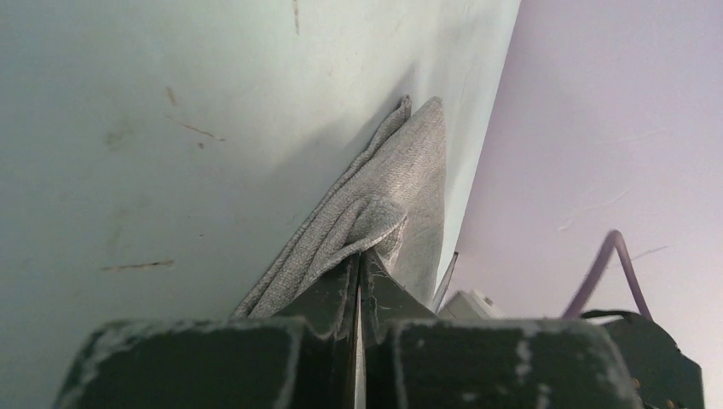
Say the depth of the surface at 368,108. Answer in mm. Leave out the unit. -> 142
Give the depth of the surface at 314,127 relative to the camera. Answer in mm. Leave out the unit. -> 110
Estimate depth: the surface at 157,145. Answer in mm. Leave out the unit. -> 65
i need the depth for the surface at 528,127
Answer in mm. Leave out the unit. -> 569
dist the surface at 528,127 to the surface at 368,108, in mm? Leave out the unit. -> 505
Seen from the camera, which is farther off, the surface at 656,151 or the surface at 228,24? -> surface at 656,151
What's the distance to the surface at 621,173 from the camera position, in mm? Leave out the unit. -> 541
